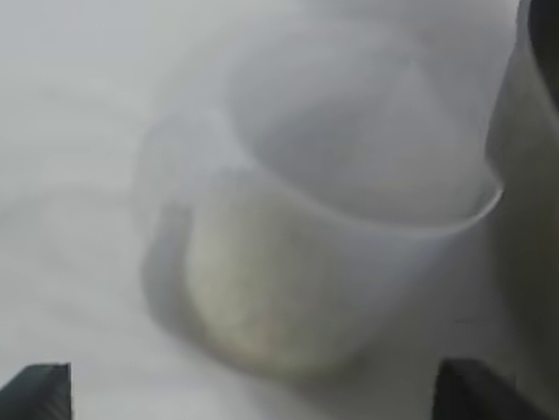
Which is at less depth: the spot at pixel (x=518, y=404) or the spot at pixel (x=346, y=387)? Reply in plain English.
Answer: The spot at pixel (x=518, y=404) sits closer.
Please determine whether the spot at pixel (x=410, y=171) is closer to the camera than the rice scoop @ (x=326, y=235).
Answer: no
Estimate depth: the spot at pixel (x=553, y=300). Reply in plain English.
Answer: 0.230 m or so.
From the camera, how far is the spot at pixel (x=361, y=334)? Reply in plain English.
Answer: Around 0.253 m.
